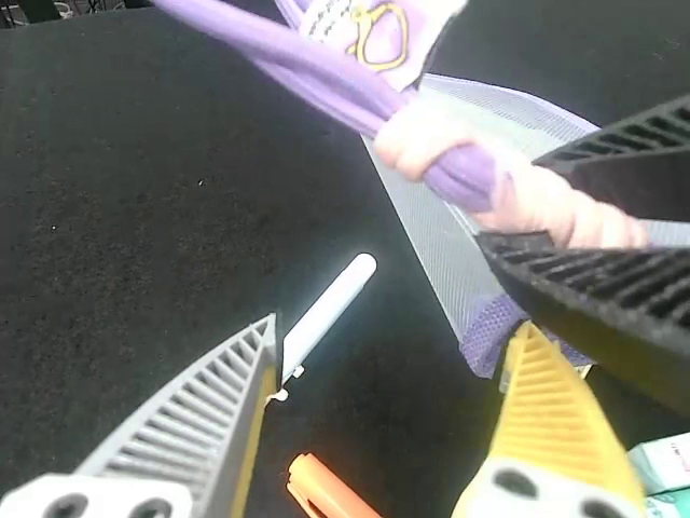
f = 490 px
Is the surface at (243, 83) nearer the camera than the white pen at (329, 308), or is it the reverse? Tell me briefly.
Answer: That would be the white pen at (329, 308).
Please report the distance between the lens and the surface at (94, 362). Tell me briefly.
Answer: I'd say 0.220 m.
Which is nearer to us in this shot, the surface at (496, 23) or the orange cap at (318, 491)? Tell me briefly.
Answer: Pretty sure it's the orange cap at (318, 491).
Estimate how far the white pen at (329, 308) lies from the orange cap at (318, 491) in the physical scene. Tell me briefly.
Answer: Approximately 0.083 m.
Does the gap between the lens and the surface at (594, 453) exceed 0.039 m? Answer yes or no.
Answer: yes
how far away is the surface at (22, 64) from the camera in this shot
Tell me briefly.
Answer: Maybe 0.381 m.
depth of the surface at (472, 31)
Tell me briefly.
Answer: Looks like 0.410 m.
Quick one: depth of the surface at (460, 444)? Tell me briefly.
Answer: Roughly 0.195 m.
